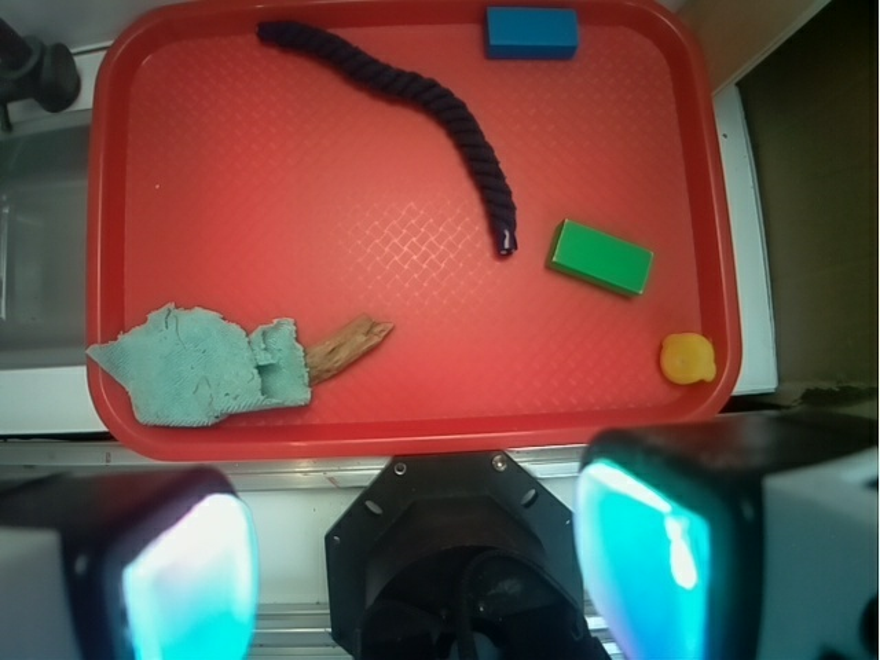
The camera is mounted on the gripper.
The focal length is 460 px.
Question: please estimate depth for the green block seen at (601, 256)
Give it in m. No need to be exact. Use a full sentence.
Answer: From the viewpoint of this photo, the green block seen at (601, 256) is 0.30 meters away.

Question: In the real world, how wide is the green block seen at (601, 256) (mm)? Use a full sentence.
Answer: To grasp the green block seen at (601, 256), the gripper must open about 35 millimeters.

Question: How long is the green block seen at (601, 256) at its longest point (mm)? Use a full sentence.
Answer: The physical length of the green block seen at (601, 256) comes to roughly 68 millimeters.

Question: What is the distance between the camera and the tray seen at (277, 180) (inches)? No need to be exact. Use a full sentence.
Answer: Measured from the camera, the tray seen at (277, 180) is 12 inches away.

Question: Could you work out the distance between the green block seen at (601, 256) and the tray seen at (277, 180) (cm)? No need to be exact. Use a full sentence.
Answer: The distance of the green block seen at (601, 256) from the tray seen at (277, 180) is about 23 centimeters.

